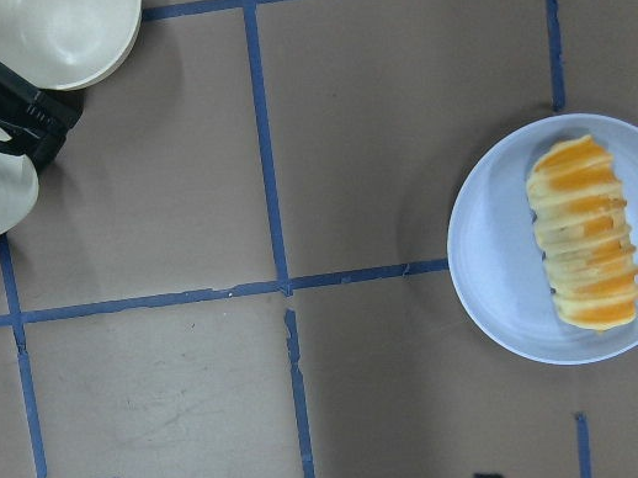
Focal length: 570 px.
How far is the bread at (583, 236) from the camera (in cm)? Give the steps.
True span ~ 14.9 cm
Edges: (565, 140), (601, 329)
Span in the image = sqrt((601 - 565)**2 + (329 - 140)**2) = 192 px
Distance from the camera = focal length * true span / span in the image = 570 * 14.9 / 192 = 44.2 cm
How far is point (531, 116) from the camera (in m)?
0.47
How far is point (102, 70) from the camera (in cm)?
44.6
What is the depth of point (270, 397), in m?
0.50
